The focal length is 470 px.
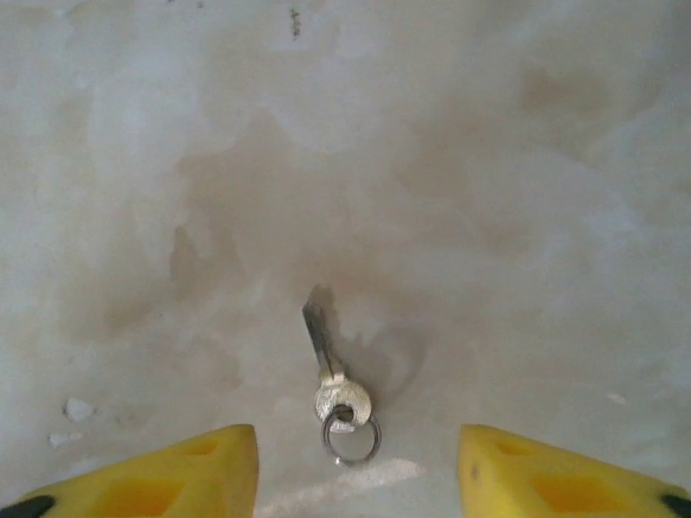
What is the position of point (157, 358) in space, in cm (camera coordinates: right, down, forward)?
(-5.1, 2.7, 12.7)

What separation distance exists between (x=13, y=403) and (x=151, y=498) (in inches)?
3.58

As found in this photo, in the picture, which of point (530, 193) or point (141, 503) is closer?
point (141, 503)

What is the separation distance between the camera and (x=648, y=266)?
10.8cm

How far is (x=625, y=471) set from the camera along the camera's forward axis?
0.227ft

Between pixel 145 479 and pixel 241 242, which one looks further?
pixel 241 242

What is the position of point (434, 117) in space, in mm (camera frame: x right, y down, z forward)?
(22, -34, 114)

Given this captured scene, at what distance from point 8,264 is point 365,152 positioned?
0.10 meters

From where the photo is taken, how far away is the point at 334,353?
0.12 meters

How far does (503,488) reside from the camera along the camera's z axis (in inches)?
2.56

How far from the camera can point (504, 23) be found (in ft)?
0.36

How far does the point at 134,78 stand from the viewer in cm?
12.3

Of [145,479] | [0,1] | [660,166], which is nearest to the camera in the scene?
[145,479]

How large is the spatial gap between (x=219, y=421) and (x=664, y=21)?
146mm

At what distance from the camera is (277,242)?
121mm

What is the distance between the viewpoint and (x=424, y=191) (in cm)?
11.5

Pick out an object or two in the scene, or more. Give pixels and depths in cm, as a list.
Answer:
- thin silvery key (330, 373): 12.0 cm
